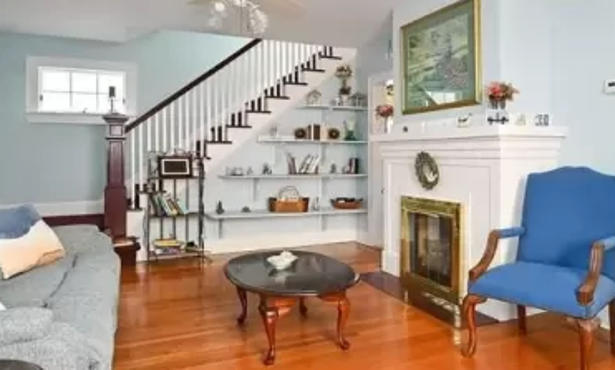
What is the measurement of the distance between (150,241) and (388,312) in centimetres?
297

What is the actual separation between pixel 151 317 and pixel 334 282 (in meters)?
1.39

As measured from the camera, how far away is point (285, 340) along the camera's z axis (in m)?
2.99

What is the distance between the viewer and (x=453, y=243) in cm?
331

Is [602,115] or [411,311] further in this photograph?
[411,311]

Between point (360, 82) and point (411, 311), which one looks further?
point (360, 82)

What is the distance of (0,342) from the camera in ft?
5.25

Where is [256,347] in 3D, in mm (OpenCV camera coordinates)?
(-255, 875, 2910)

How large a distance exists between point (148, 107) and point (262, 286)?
4.68 metres

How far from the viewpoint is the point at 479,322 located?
10.2 feet

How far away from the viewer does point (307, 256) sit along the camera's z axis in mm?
3454

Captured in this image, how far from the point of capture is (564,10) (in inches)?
120

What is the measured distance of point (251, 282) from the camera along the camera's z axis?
283 cm

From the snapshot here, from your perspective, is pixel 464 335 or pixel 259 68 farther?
pixel 259 68

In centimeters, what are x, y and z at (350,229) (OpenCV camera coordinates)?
(57, 54, 632)

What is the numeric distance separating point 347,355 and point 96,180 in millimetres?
4799

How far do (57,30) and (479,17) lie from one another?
462 cm

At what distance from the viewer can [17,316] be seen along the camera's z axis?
5.43ft

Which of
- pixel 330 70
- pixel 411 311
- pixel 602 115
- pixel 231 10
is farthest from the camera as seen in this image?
pixel 330 70

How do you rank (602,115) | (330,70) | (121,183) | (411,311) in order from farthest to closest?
(330,70) > (121,183) > (411,311) > (602,115)

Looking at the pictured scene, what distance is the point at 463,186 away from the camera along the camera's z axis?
10.9 feet

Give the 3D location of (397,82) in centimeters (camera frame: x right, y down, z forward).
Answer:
(80, -91, 432)

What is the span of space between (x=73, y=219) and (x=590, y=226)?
5216mm
